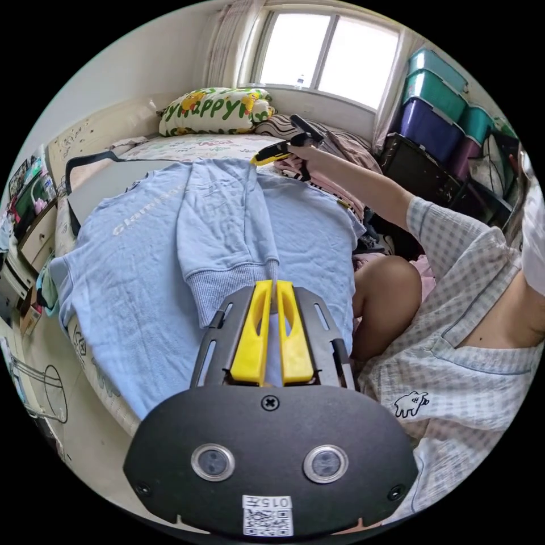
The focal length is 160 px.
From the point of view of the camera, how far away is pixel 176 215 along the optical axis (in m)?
0.263

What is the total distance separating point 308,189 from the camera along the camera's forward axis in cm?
39.6

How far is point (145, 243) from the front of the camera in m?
0.216

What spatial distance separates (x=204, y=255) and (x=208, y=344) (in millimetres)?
167

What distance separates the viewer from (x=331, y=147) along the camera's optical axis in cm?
62.7

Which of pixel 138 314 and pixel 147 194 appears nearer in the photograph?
pixel 138 314

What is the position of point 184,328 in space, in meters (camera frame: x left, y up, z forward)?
(0.103, -0.058, 0.160)

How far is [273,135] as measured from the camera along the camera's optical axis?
3.328 ft

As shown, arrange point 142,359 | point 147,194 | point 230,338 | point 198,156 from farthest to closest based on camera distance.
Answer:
point 198,156 → point 147,194 → point 142,359 → point 230,338

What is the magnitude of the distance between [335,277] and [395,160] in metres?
1.029

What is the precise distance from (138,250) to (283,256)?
243mm

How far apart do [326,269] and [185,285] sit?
8.12 inches

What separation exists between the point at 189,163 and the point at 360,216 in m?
0.619

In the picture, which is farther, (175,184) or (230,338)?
(175,184)

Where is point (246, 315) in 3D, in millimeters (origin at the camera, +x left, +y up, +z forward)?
(16, -22, 90)

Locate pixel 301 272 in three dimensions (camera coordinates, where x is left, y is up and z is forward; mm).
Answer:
(-39, 7, 227)

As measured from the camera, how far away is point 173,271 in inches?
7.76

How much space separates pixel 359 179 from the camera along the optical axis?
27.5 cm

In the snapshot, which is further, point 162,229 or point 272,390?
point 162,229

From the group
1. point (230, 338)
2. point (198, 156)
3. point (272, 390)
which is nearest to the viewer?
point (272, 390)

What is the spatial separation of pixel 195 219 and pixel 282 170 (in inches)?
15.81

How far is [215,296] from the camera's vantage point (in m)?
0.181

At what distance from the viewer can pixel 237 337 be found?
76 mm
